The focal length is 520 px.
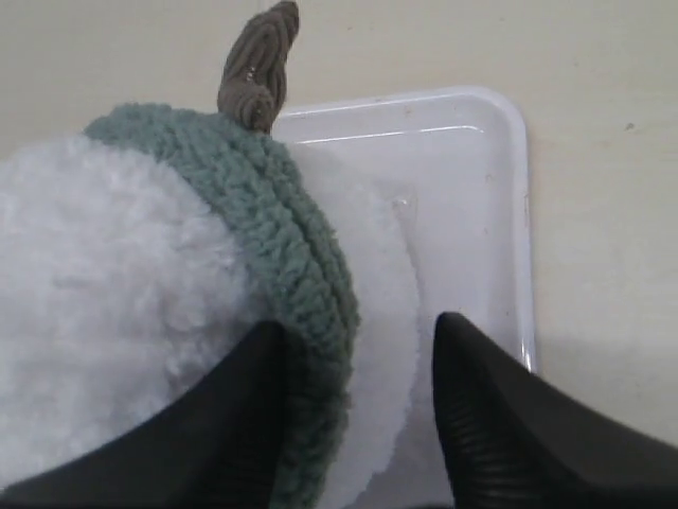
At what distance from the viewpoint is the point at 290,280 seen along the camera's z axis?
118mm

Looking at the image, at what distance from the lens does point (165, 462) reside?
62mm

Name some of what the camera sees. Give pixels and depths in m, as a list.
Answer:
- tray (498, 203): 0.256 m
- scarf (302, 266): 0.119 m

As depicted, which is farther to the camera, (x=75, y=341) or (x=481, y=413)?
(x=75, y=341)

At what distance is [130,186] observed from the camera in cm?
12.6

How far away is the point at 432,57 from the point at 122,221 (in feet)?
0.716

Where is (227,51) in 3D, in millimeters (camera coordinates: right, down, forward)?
(-71, -117, 338)

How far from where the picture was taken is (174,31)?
358 mm

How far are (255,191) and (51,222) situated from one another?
0.049 m

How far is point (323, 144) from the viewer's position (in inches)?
11.70

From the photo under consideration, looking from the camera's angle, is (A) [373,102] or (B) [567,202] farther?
(A) [373,102]

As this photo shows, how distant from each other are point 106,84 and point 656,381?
369mm

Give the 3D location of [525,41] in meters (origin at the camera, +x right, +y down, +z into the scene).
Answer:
(0.098, -0.100, 0.276)

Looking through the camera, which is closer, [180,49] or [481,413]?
[481,413]

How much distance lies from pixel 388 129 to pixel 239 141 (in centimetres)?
16.9

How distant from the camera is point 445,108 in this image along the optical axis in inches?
10.86

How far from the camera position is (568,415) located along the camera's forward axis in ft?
0.241

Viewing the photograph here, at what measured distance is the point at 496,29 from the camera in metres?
0.283
